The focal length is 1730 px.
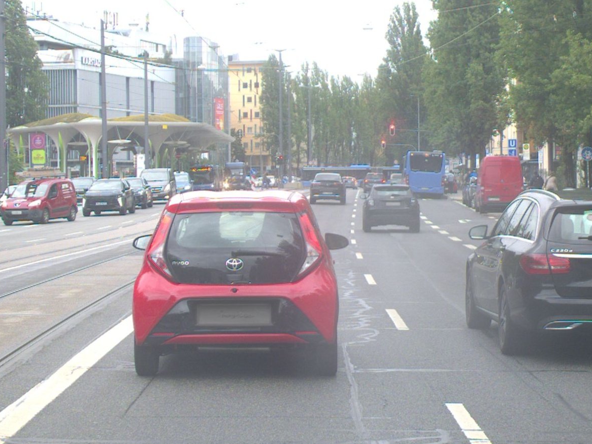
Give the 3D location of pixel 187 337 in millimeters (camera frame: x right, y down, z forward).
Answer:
(-806, 847, 12792)

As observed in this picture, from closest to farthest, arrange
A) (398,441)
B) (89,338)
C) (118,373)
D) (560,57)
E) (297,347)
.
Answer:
(398,441) → (297,347) → (118,373) → (89,338) → (560,57)

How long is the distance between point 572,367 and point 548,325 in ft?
1.97

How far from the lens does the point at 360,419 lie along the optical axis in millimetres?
11297

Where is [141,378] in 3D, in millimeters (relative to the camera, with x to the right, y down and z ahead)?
(-1209, 1212, 13511)

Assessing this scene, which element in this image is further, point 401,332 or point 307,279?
point 401,332

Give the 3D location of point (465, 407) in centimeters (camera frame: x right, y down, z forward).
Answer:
(117, 127, 1191)

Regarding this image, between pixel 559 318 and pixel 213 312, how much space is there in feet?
9.85

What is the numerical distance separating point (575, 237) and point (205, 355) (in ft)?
10.3

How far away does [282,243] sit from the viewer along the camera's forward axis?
1290cm

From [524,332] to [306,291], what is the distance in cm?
288

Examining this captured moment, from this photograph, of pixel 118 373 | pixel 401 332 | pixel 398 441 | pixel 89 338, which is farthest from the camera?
pixel 401 332

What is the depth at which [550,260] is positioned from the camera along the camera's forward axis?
14211 mm

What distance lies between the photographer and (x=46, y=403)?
12.0 metres

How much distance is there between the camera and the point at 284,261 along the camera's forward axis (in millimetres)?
12861

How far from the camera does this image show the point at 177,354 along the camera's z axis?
514 inches

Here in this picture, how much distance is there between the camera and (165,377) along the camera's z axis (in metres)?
13.1

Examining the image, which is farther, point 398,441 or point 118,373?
point 118,373

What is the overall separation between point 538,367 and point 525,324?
0.38 meters

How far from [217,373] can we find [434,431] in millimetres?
3321

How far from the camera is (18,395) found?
12370mm

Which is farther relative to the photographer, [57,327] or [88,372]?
[57,327]

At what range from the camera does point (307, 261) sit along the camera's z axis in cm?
1282
